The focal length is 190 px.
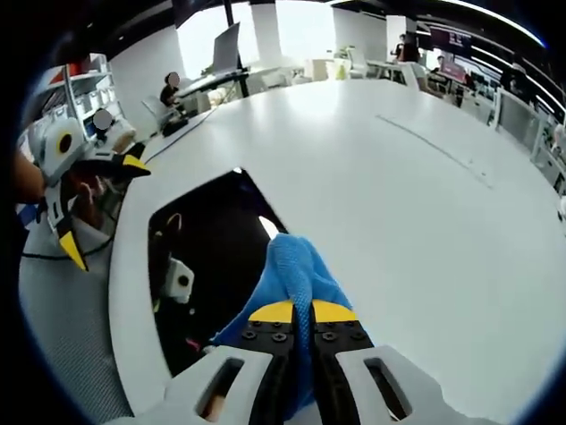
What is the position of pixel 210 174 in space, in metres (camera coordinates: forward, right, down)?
(0.273, -0.112, -0.059)

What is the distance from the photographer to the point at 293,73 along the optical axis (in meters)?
3.90

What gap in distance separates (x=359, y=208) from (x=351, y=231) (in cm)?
3.2

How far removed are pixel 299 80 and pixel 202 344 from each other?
4.98m

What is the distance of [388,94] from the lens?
50.3 cm

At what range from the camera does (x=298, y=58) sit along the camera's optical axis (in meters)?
3.60

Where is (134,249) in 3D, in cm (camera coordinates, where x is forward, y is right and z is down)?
(19.8, -20.7, 4.8)

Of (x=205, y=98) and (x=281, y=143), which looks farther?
(x=205, y=98)

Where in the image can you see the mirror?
[207,258]

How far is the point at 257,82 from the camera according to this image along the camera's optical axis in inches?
68.86

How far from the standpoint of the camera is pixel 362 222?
173mm

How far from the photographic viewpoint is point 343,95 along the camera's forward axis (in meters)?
0.49

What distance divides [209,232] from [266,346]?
15.2 centimetres

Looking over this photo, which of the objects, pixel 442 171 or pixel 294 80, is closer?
pixel 442 171

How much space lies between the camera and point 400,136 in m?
0.28

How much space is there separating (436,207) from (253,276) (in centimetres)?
21.4

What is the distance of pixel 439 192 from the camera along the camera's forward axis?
18.0cm

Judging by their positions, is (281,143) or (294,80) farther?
(294,80)
